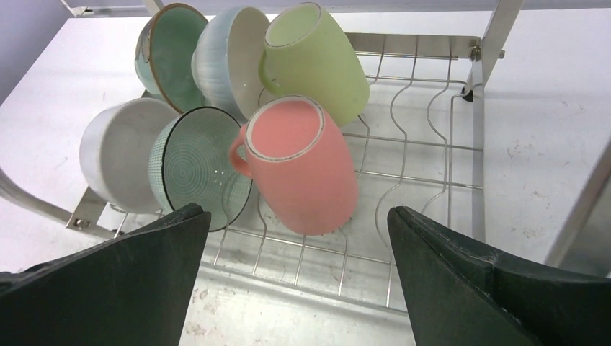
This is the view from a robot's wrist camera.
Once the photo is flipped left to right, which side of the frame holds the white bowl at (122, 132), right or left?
right

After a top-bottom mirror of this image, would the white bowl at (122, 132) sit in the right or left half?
left

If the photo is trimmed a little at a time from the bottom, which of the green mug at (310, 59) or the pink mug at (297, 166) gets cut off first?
the pink mug

